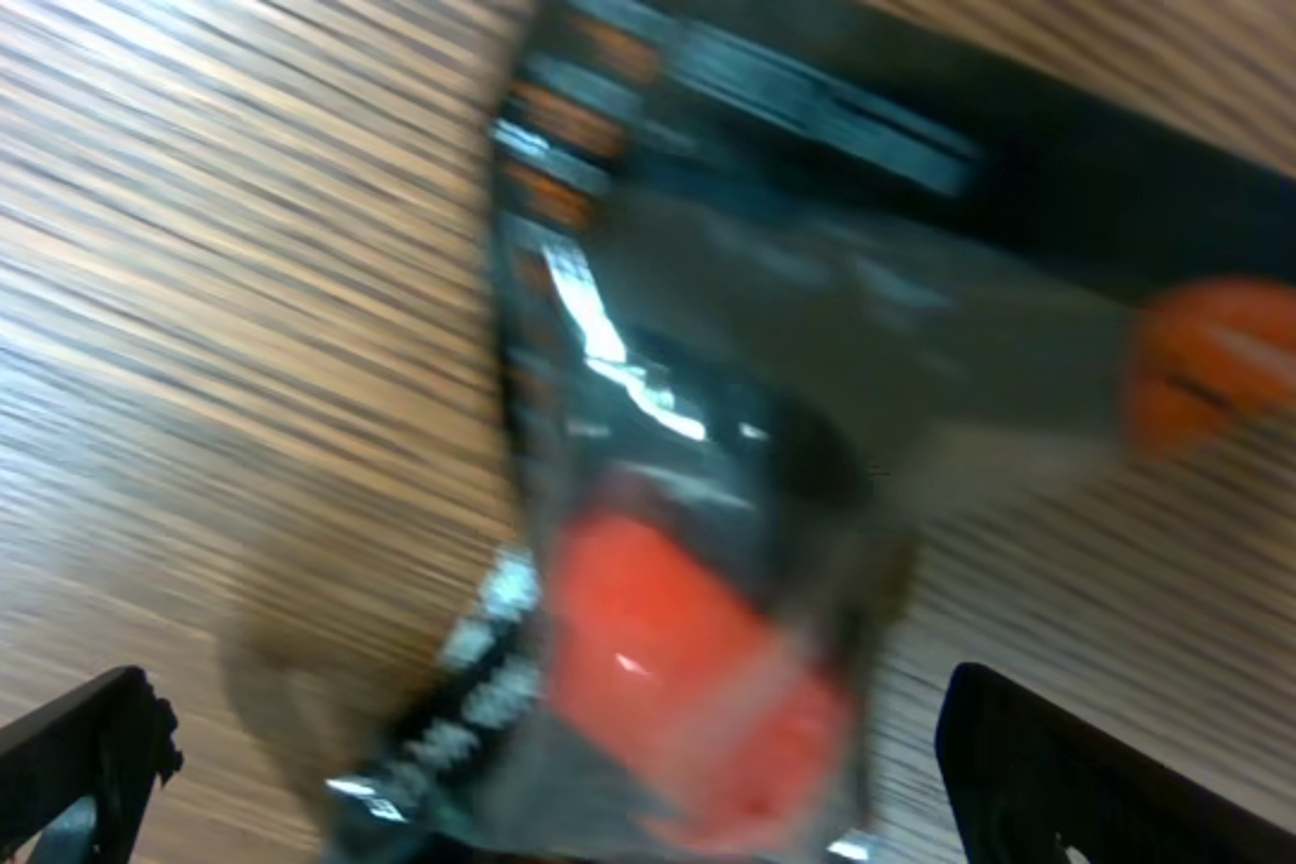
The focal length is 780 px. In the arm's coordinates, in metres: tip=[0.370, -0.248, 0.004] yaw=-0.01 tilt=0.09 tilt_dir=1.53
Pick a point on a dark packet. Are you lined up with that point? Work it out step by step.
Dark packet: at (670, 553)
Where the gripper would land: (544, 648)
Offset right in the picture ≈ 0.014 m
Offset up in the picture ≈ 0.021 m
Picture right, in the arm's axes = (cos(yaw), sin(yaw)) = (cos(-0.01), sin(-0.01)) = (1.000, -0.010)
Picture up, in the arm's axes = (-sin(yaw), cos(yaw)) = (0.010, 1.000)
Move = offset right * picture right + offset up * picture up = 0.014 * (1.000, -0.010) + 0.021 * (0.010, 1.000) = (0.014, 0.021) m
New position = tip + move = (0.370, -0.248) + (0.014, 0.021) = (0.384, -0.227) m
Length of the move = sqrt(0.014^2 + 0.021^2) = 0.025 m
Lined up (within 0.02 m)? 0.025 >= 0.02, so no
